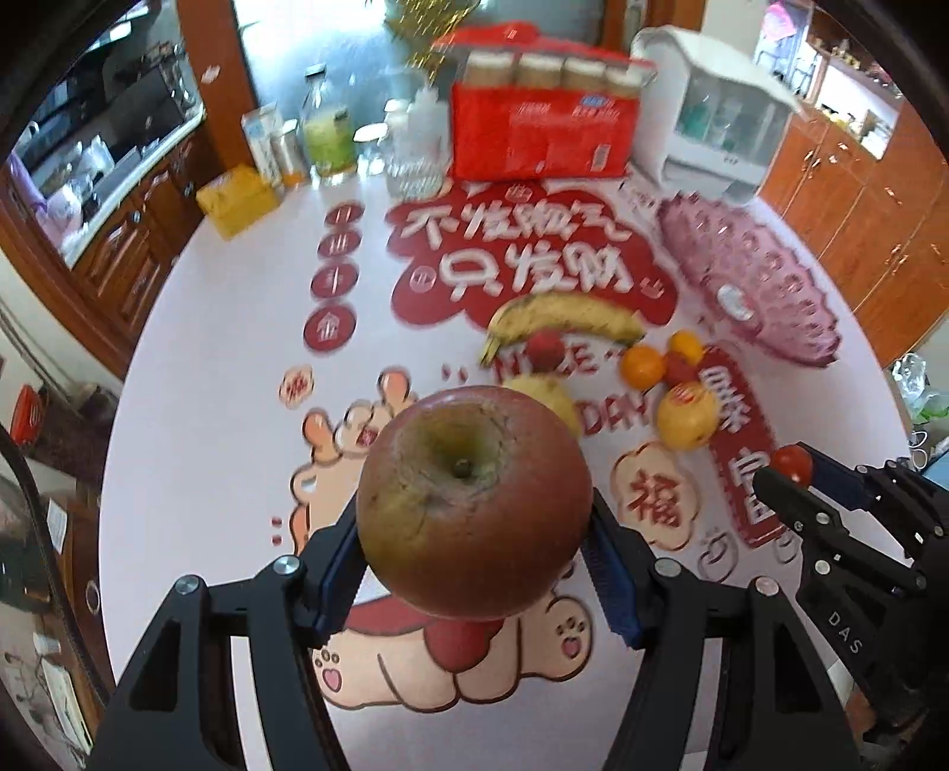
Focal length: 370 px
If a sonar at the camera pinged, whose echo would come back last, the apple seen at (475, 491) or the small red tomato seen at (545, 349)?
The small red tomato.

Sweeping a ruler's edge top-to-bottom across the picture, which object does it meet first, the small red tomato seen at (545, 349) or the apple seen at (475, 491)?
The small red tomato.

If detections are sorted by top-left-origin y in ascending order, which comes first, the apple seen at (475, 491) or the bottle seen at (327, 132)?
The bottle.

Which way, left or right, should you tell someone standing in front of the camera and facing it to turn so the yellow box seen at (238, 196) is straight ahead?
Right.

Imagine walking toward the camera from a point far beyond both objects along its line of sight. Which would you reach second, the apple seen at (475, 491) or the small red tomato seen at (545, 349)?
The apple.

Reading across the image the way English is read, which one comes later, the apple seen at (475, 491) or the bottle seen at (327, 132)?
The apple.

